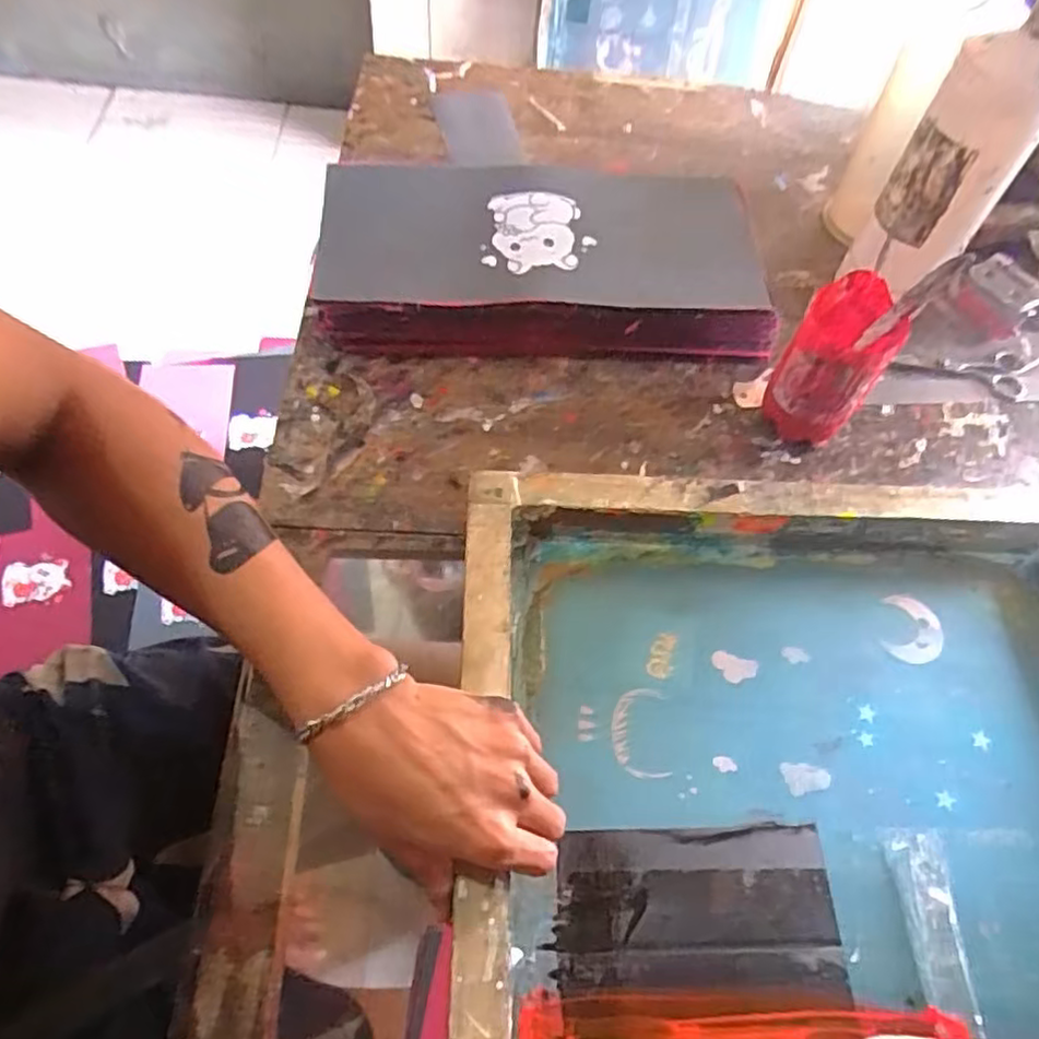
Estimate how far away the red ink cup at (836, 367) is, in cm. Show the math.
Opposite edges: (885, 281), (777, 435)
Real span ≈ 14.0 cm
Span in pixels = √((885 - 777)² + (435 - 281)²) = 188 px
Focal length ≈ 720 px
Distance = focal length × real span / span in pixels = 720 × 14.0 / 188 = 53.6 cm
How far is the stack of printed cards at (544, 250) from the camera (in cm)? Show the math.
Opposite edges: (314, 256), (761, 265)
Real span ≈ 37.7 cm
Span in pixels = √((761 - 314)² + (265 - 256)²) = 447 px
Distance = focal length × real span / span in pixels = 720 × 37.7 / 447 = 60.7 cm
